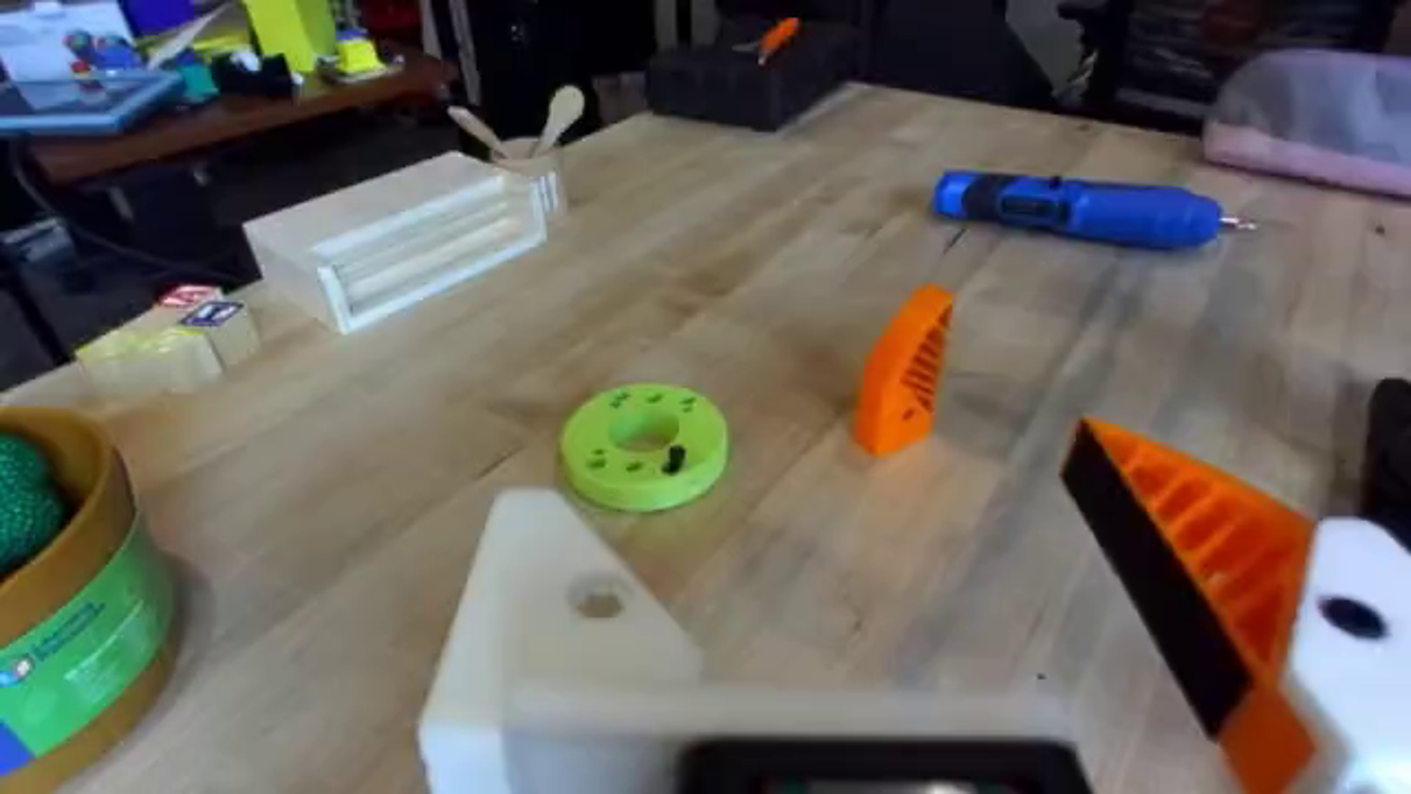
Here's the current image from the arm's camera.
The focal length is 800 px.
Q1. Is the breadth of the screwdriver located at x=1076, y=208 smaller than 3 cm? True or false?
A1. false

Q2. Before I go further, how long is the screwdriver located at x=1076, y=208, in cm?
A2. 24.1

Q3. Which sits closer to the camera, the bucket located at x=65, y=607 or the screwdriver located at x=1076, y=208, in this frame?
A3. bucket

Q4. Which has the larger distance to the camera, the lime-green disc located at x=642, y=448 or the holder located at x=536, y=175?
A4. holder

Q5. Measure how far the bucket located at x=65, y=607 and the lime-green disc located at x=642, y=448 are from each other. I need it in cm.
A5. 25.4

